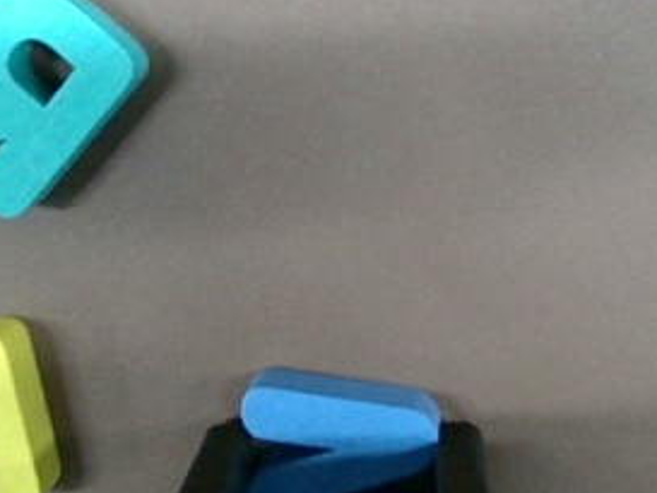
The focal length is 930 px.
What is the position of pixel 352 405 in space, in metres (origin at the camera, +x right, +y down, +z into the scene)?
(0.004, 0.024, 0.148)

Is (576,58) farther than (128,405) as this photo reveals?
No

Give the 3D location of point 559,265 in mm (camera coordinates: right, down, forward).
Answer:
(37, 3, 148)

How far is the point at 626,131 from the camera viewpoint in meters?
0.141

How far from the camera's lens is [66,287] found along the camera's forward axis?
0.525ft

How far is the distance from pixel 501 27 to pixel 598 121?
2.1 centimetres

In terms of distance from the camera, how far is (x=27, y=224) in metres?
0.158

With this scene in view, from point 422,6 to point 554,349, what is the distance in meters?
0.060

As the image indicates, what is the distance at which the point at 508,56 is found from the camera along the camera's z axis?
140mm

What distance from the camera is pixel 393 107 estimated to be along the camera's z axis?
14.5cm

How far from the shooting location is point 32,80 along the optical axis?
0.146 meters

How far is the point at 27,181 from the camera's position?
0.147 m

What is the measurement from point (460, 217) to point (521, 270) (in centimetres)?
1.3

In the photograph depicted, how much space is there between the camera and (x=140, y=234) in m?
0.156

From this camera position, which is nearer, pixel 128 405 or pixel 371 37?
pixel 371 37

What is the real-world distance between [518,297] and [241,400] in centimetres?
4.9

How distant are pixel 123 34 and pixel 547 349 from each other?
84 mm

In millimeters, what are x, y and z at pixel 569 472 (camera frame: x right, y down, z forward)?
(40, 38, 158)

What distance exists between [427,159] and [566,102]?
2.4 cm

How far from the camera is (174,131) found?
150 mm
